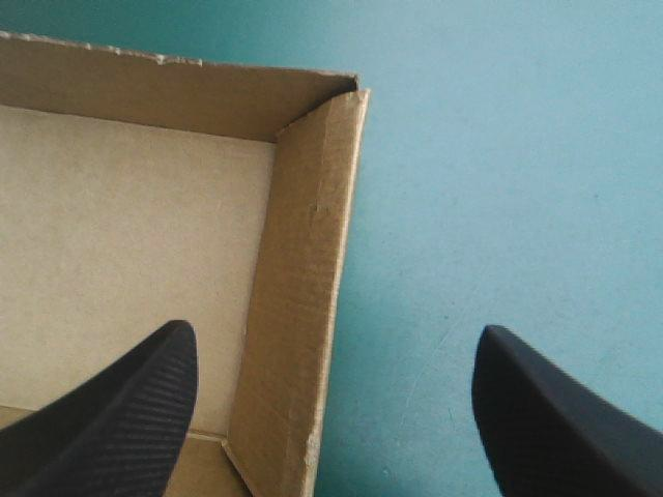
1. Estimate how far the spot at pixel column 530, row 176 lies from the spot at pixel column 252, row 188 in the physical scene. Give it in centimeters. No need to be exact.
17 centimetres
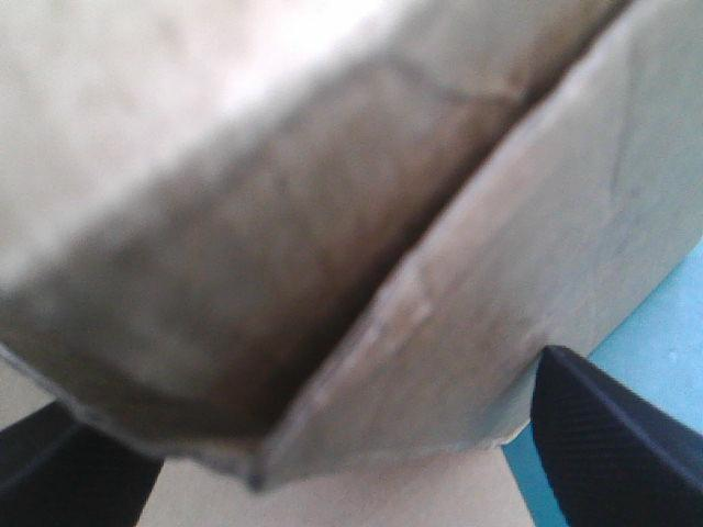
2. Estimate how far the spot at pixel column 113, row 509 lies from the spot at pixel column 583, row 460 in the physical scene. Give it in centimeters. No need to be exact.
8 centimetres
